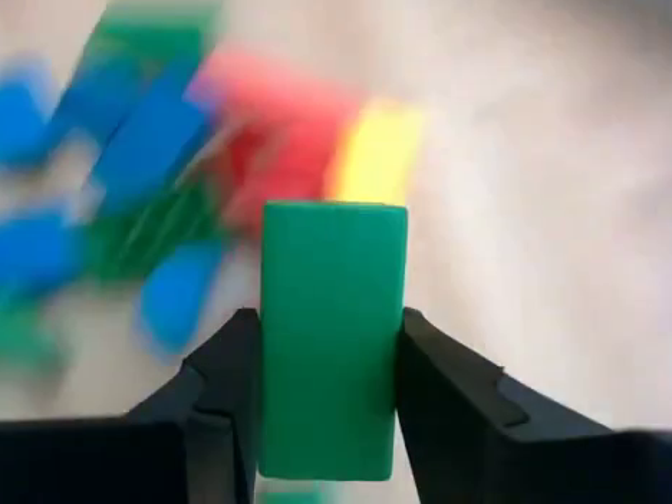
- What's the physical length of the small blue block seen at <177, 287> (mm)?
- 41mm end to end.
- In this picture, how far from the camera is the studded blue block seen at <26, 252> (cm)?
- Its depth is about 18.4cm.
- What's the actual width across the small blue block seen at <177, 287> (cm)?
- I'd say 2.3cm.
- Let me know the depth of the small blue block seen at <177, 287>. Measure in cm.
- 17.8cm, roughly.
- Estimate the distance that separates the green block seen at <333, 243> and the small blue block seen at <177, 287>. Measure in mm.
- Roughly 102mm in a straight line.
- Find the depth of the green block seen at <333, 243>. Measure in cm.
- 9.1cm from the camera.
